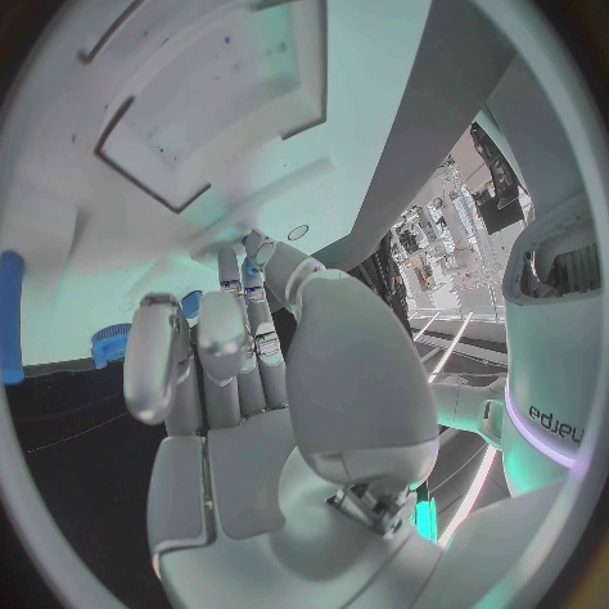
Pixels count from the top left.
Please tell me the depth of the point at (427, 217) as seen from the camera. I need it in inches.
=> 100.3 in
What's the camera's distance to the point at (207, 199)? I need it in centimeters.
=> 7.4 cm
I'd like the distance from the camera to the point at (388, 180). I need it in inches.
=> 6.1 in
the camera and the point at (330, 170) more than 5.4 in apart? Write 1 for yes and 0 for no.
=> 0
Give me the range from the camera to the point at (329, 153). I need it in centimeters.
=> 9.1 cm
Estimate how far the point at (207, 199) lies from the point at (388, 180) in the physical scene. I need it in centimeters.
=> 17.4 cm
